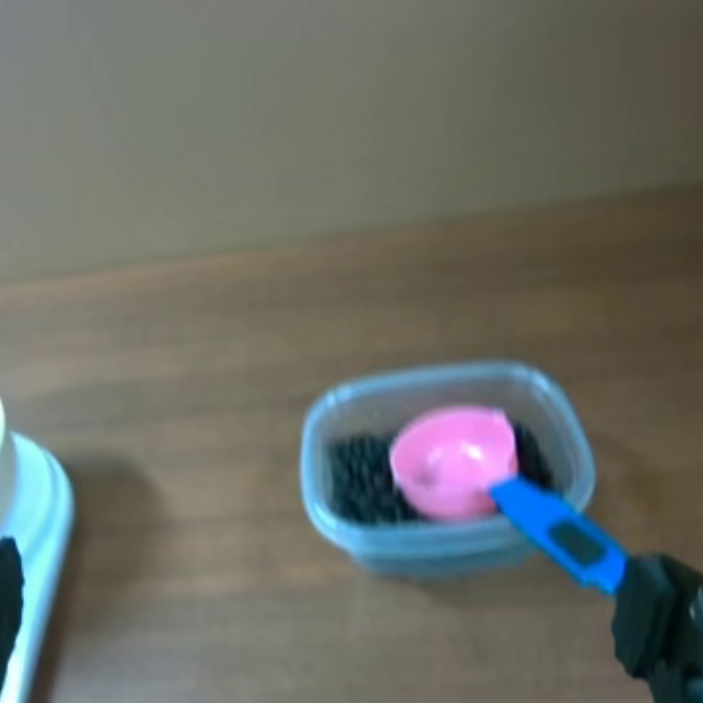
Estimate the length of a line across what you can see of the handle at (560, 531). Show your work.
Real size ≈ 2.4 cm
Edges: (545, 550), (577, 513)
Apparent size = √((577 − 545)² + (550 − 513)²) = 49 px
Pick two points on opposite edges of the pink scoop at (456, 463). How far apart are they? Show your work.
Real size ≈ 7.4 cm
Edges: (391, 463), (516, 463)
Apparent size = 516 − 391 = 125 px
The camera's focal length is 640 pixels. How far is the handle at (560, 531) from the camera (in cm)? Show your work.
Depth = focal length × real size ÷ apparent size = 640 × 2.4 ÷ 49 = 31.3 cm
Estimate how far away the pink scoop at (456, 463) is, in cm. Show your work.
Depth = focal length × real size ÷ apparent size = 640 × 7.4 ÷ 125 = 37.9 cm
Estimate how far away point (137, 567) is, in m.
0.412
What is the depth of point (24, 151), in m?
0.592
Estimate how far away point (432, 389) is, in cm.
40.5
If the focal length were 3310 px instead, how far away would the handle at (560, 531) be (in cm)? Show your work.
Depth = focal length × real size ÷ apparent size = 3310 × 2.4 ÷ 49 = 162.1 cm
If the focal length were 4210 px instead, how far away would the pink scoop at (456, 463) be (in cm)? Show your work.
Depth = focal length × real size ÷ apparent size = 4210 × 7.4 ÷ 125 = 249.2 cm
